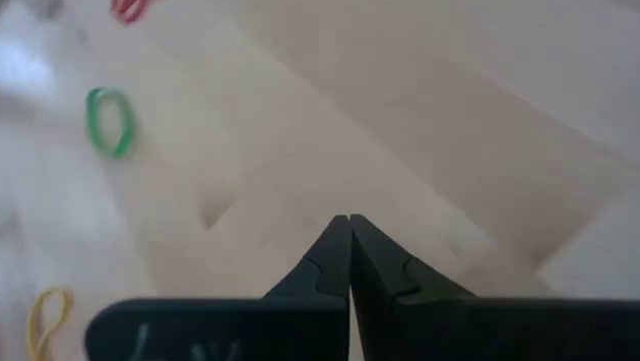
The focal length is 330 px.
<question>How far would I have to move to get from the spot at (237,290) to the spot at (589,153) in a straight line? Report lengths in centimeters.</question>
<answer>Roughly 15 cm in a straight line.</answer>
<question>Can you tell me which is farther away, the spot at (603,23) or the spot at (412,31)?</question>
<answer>The spot at (412,31).</answer>
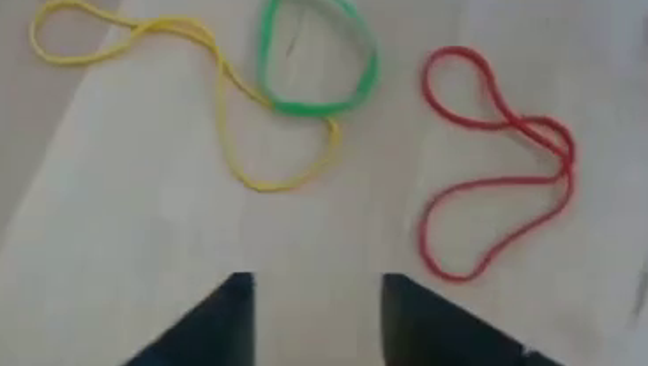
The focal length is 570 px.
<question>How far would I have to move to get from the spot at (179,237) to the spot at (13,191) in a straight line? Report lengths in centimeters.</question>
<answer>Roughly 7 cm in a straight line.</answer>
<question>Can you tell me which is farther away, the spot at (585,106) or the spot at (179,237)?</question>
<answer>The spot at (585,106).</answer>
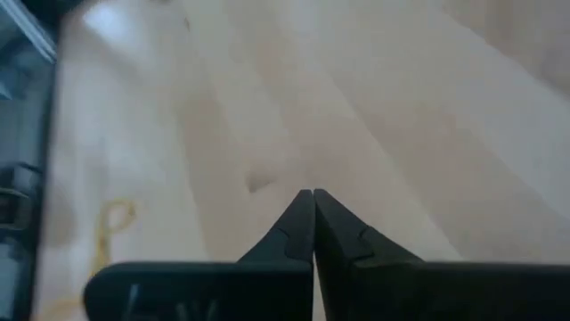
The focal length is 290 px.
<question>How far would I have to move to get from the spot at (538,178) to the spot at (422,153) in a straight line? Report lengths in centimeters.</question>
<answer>Roughly 6 cm in a straight line.</answer>
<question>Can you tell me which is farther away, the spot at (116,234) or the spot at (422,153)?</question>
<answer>The spot at (116,234).</answer>
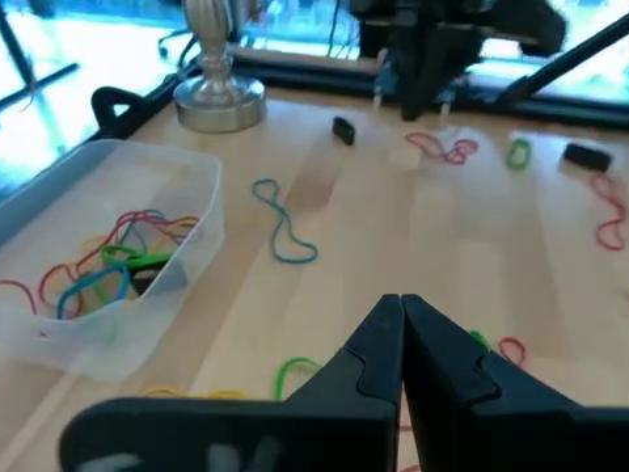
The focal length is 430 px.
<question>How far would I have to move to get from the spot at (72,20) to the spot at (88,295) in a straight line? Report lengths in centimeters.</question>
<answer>Roughly 454 cm in a straight line.</answer>
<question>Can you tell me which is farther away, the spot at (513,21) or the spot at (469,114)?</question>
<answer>The spot at (469,114).</answer>
